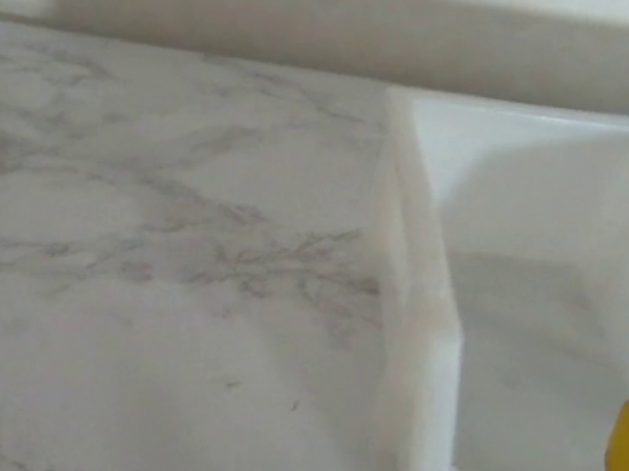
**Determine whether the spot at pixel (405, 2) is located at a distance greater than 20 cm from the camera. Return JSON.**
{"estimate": true}

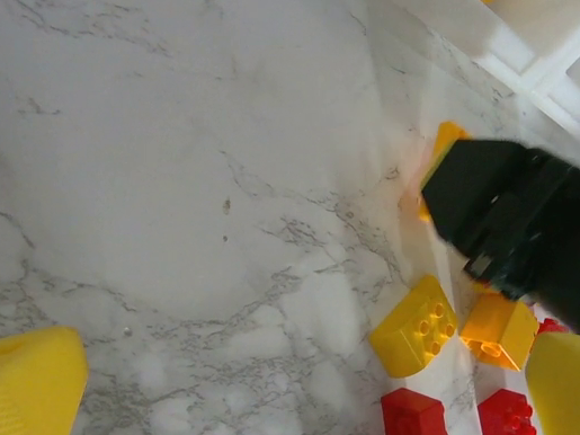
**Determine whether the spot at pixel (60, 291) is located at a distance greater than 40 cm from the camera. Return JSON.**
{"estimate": false}

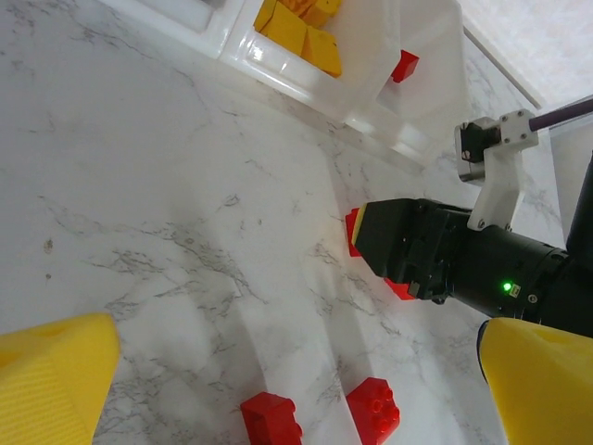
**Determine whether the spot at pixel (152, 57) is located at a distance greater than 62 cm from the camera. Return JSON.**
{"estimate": false}

